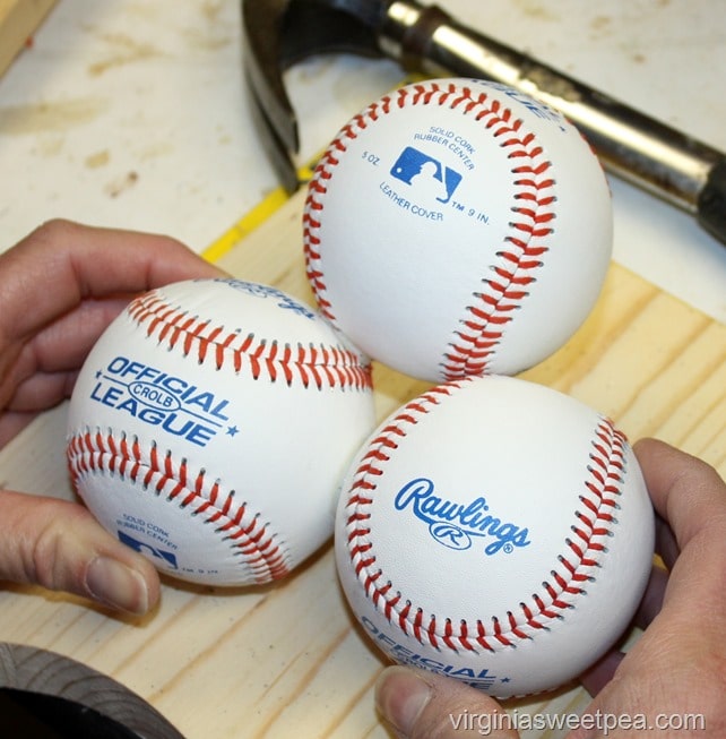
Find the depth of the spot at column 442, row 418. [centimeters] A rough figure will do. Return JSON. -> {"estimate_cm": 36}
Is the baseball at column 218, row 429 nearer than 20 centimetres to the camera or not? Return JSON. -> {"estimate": false}
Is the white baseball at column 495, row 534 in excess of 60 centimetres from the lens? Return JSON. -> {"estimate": false}
